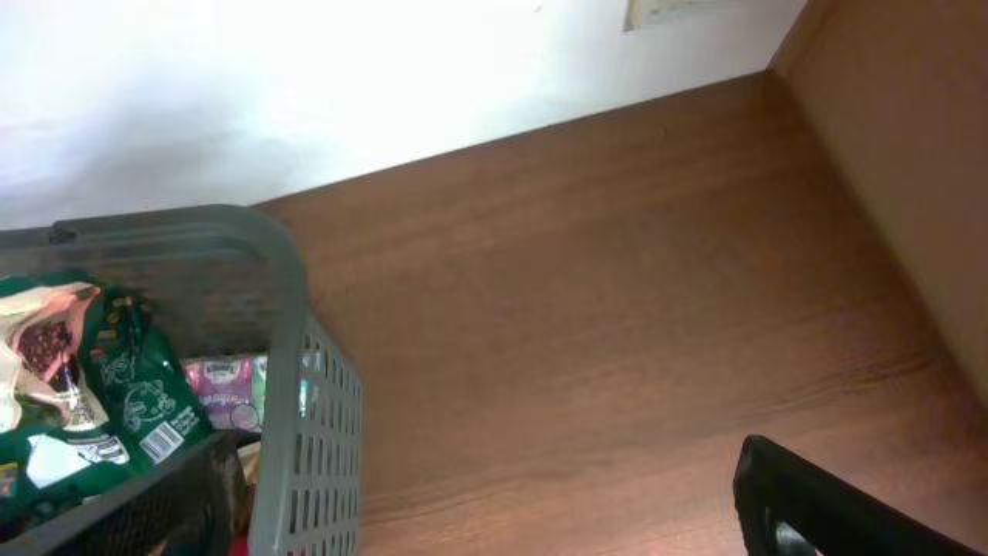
Operator: Does the end effector have to travel left to line up with the green packet? (Y/N)
Robot: Y
Operator: Estimate the distance between the camera and the green packet. Give it in mm. Leave out the unit.
Robot: 370
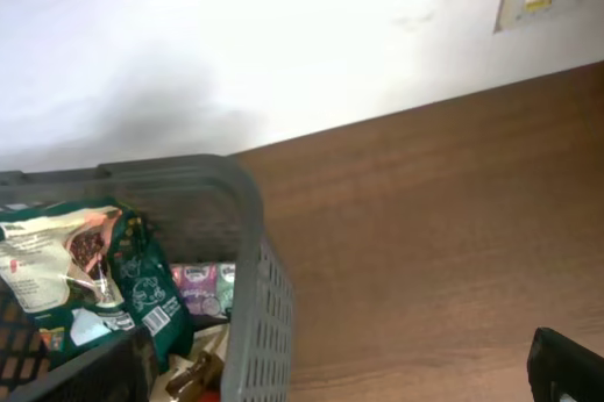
Operator: Does the end effector have to travel left to line up with the green packet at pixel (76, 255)? (Y/N)
Robot: Y
Operator: Estimate the distance between the camera and the green packet. Give it in mm. Leave out the unit.
Robot: 412
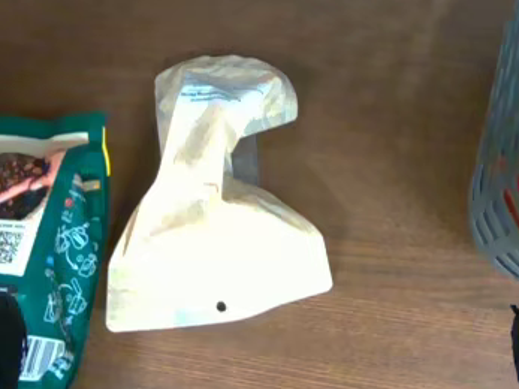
Operator: Does the end effector have to travel left to line up with the cream paper pouch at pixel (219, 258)? (Y/N)
Robot: Y
Operator: Estimate the distance between the camera and the cream paper pouch. Give it in mm. Leave out the unit.
Robot: 317
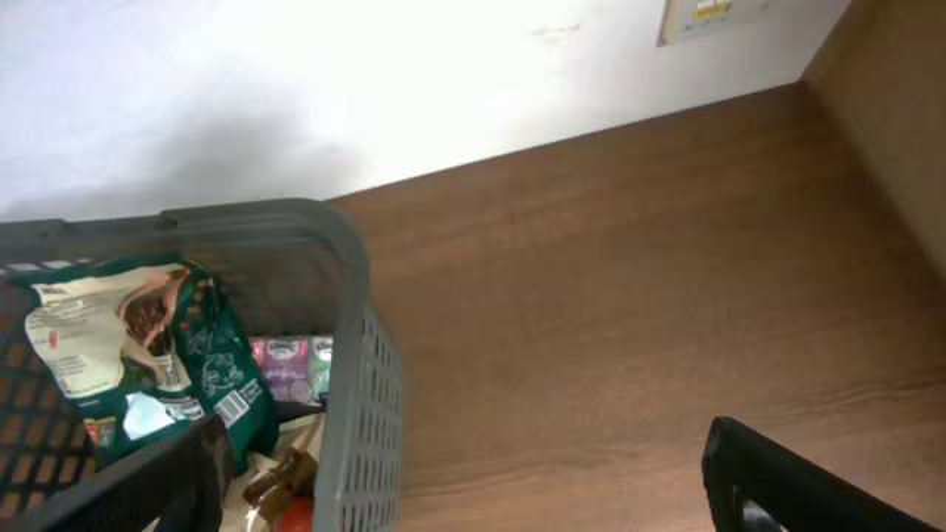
Operator: Does the end effector have to travel left to line up with the green packet? (Y/N)
Robot: Y
Operator: Estimate the distance between the camera and the green packet. Give it in mm. Leave out the unit.
Robot: 413
